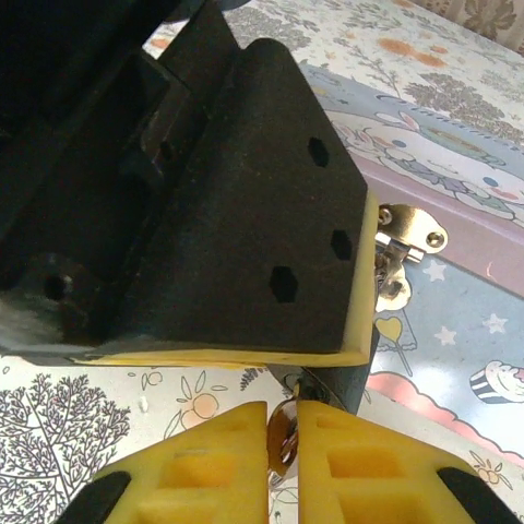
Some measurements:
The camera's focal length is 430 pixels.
Operator: Work out how the tool tip must move in its own frame to touch the key located at (x=275, y=435). I need it in centimeters.
Robot: left by 0.1 centimeters / down by 0.3 centimeters / back by 0.0 centimeters
